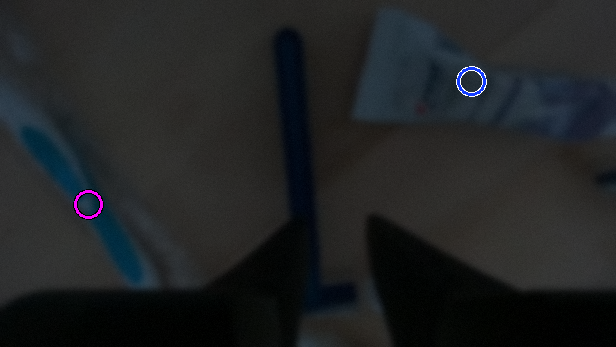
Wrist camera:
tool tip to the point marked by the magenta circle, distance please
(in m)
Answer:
0.106
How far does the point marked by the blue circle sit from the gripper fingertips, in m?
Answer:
0.071
